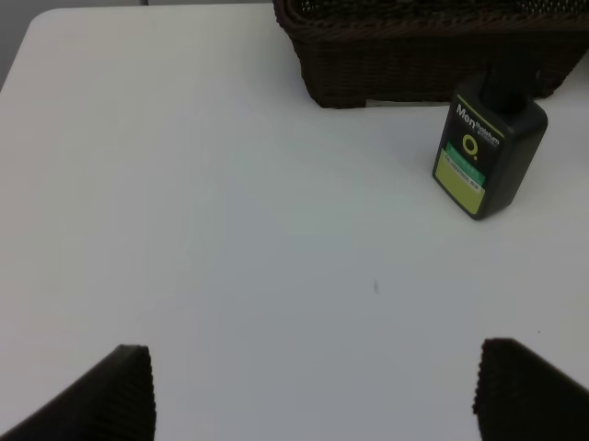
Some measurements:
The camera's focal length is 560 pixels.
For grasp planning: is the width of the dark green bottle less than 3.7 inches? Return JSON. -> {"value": true}
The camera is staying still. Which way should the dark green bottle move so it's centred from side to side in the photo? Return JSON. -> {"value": "left"}
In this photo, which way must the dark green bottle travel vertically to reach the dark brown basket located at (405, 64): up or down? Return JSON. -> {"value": "up"}
